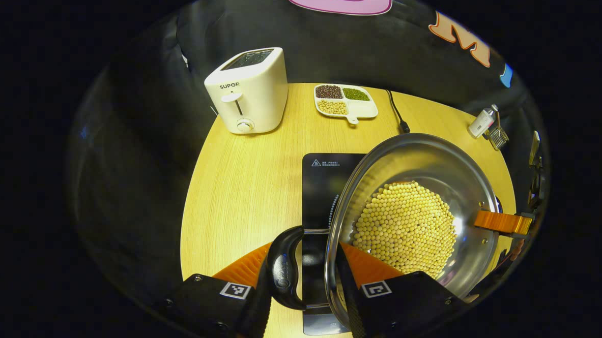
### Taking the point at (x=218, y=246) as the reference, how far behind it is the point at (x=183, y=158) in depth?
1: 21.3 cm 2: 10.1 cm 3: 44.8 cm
1

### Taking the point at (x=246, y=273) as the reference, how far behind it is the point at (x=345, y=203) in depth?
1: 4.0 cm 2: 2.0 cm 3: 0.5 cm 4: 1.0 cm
1

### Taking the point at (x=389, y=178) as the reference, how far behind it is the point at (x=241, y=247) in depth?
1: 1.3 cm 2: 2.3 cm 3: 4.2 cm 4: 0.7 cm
3

